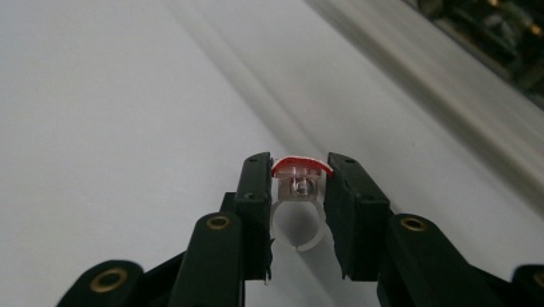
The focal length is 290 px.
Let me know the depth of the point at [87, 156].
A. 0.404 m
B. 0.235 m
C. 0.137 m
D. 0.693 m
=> C
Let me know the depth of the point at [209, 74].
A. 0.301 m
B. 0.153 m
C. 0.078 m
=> B
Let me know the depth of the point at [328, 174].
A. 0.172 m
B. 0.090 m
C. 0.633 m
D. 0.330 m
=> B
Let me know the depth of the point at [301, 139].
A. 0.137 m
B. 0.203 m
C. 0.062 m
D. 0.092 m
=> A
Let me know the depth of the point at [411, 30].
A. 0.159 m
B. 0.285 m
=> A
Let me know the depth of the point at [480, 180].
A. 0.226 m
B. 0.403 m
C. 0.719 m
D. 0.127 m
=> D
